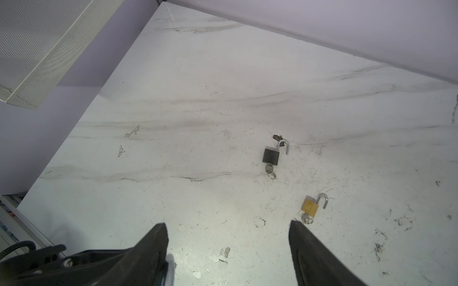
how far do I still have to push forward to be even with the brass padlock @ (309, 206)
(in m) 0.162 meters
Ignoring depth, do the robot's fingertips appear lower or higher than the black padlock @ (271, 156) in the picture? Lower
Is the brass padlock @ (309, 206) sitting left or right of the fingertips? Right
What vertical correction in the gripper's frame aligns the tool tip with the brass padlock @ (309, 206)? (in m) 0.167 meters down
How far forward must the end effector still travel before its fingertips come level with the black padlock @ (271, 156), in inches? 9.2 inches
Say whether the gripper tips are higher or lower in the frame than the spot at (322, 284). Higher
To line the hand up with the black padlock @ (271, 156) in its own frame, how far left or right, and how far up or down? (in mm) 103 millimeters right, 104 millimeters down
